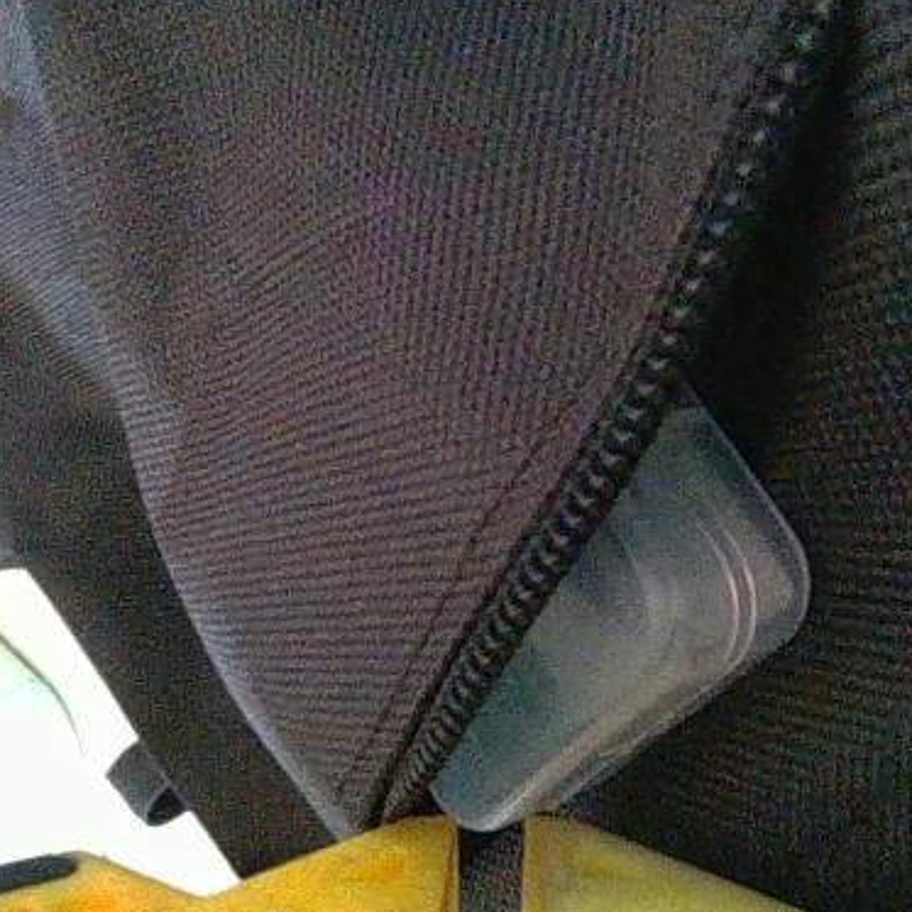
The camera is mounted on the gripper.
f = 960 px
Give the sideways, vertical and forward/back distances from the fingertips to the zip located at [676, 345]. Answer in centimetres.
To touch the zip located at [676, 345], the robot must shift its gripper 1.1 centimeters right, 5.5 centimeters up and 0.9 centimeters back.

